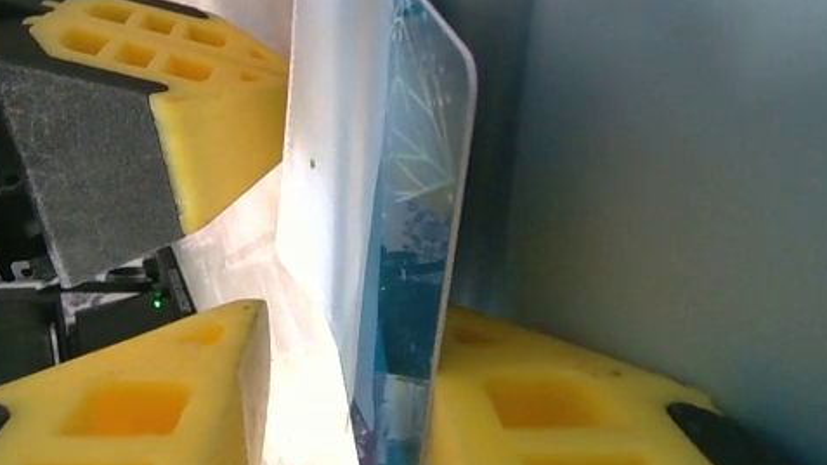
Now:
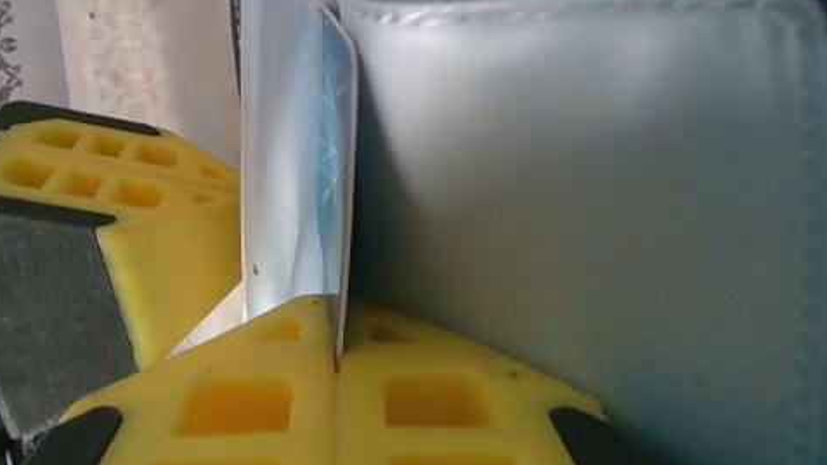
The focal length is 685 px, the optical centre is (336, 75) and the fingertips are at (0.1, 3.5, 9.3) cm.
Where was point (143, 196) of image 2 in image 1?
[193, 71]
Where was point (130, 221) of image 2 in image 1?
[182, 91]
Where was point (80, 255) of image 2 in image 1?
[134, 119]
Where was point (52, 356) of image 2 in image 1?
[104, 214]
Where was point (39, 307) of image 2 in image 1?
[92, 166]
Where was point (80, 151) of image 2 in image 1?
[132, 26]
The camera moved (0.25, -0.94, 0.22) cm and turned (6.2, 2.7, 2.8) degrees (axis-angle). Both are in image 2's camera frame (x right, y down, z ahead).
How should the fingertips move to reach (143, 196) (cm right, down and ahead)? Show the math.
In image 1: (193, 71)
Lens distortion: small
With the camera's turn undone = (193, 71) rotated by (-6.2, -2.7, -2.8) degrees = (160, 154)
Parallax in y = 154 - 196 = -42 px
Pixels from centre = 154 - 75 = 79 px
Depth = (focal length · move down - pixels from centre · move ahead) / parallax = (685 · (-0.94) - 79 · 0.22) / (-42) = (-643.9 - 17.38) / (-42) = -661.28 / (-42) = 15.7 cm
Right of the camera = (x - centre x) · depth / focal length = (143 - 336) · 15.7 / 685 = -4.4 cm
Down from the camera = (y - centre y) · depth / focal length = (196 - 75) · 15.7 / 685 = 2.8 cm
From the fingertips = (right, down, depth) - fingertips = (-4.4, 2.8, 15.7) - (0.1, 3.5, 9.3) = (-4.5, -0.7, 6.4) cm
Between the fingers? no
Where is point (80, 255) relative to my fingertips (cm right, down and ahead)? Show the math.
In image 1: (134, 119)
Lens distortion: small
With the camera's turn undone = (134, 119) rotated by (-6.2, -2.7, -2.8) degrees = (100, 206)
Parallax in y = 206 - 255 = -49 px
Pixels from centre = 206 - 75 = 131 px
Depth = (focal length · move down - pixels from centre · move ahead) / parallax = (685 · (-0.94) - 131 · 0.22) / (-49) = (-643.9 - 28.82) / (-49) = -672.72 / (-49) = 13.7 cm
Right of the camera = (x - centre x) · depth / focal length = (80 - 336) · 13.7 / 685 = -5.1 cm
Down from the camera = (y - centre y) · depth / focal length = (255 - 75) · 13.7 / 685 = 3.6 cm
From the fingertips = (right, down, depth) - fingertips = (-5.1, 3.6, 13.7) - (0.1, 3.5, 9.3) = (-5.2, 0.1, 4.4) cm
Between the fingers? no
